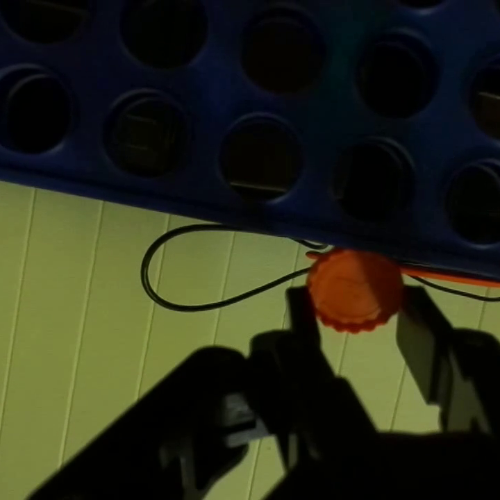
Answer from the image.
Q: Width of the orange disc at (354, 288) please. Tell me briefly.
A: Side to side, the width of the orange disc at (354, 288) is about 1.1 inches.
Q: What's the range from the camera to the orange disc at (354, 288)? Tell me briefly.
A: The z-distance from the camera to the orange disc at (354, 288) is 6.1 inches.
